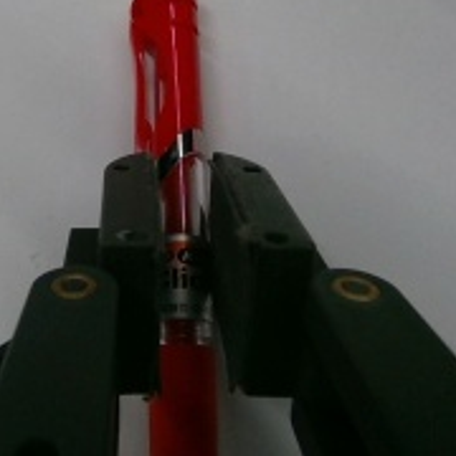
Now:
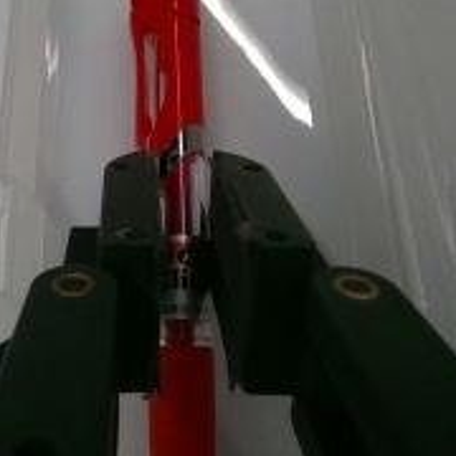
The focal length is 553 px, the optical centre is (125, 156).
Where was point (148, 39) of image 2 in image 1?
moved
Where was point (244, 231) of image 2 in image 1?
on the gripper
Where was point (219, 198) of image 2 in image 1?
on the gripper
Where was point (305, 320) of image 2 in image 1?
on the gripper
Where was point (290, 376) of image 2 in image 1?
on the gripper
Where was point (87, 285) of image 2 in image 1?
on the gripper
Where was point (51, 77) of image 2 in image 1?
out of view
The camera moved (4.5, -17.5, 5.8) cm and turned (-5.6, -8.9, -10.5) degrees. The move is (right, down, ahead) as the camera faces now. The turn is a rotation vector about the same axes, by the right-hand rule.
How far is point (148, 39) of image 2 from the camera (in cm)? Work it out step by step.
Same point in image 1: it moved, so can't triangulate
Depth ≈ 10.9 cm
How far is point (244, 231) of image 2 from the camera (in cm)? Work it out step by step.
Same point in image 1: it moves with the camera, so can't triangulate
Depth ≈ 7.1 cm
